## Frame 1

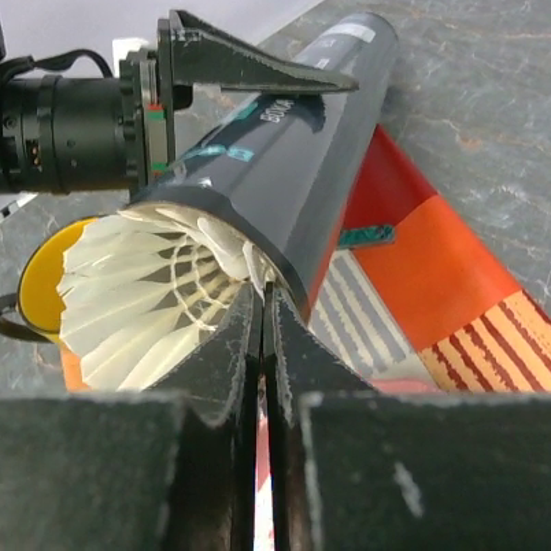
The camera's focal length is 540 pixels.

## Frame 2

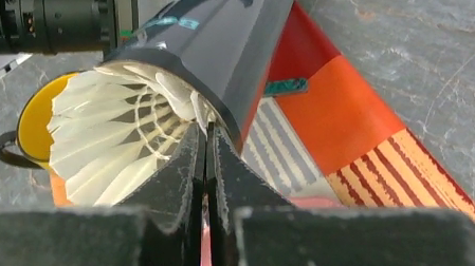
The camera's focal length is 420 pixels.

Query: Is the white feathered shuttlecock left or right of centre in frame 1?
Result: left
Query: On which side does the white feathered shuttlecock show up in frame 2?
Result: left
